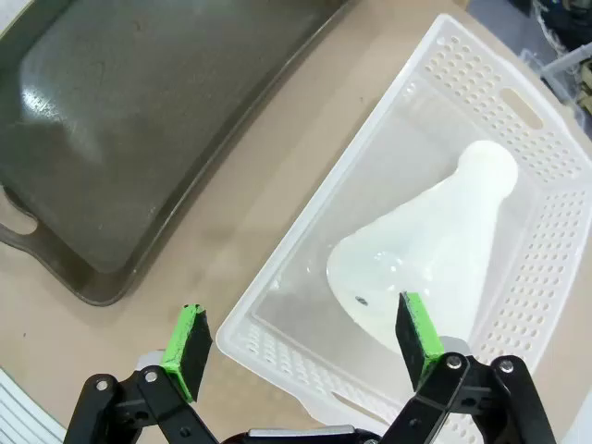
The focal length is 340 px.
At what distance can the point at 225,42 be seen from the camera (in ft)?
0.926

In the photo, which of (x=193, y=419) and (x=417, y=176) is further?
(x=417, y=176)

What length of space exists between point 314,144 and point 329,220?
0.063 m

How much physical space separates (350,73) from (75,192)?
0.890 feet

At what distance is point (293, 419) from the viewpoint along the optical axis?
0.778 feet

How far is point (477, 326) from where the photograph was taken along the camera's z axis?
0.270 m

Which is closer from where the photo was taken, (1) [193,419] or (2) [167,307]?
(1) [193,419]

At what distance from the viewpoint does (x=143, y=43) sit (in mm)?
285

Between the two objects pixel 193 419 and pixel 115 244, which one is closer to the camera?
pixel 193 419

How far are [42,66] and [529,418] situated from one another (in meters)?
0.488

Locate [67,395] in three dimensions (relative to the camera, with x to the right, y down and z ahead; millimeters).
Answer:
(-209, 153, 240)

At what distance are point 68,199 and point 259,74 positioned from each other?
0.681 feet

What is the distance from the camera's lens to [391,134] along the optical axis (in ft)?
0.880

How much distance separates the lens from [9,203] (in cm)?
26.6

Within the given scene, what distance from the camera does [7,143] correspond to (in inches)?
10.85

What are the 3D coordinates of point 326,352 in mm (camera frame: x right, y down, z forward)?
(28, 91, 243)

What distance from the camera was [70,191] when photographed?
26.5 cm

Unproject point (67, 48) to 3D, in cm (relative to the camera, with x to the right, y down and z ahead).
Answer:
(-25.8, -21.3, 28.8)

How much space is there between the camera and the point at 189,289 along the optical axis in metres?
0.252

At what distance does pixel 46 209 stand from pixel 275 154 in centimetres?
22.4

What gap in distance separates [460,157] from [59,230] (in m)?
0.360
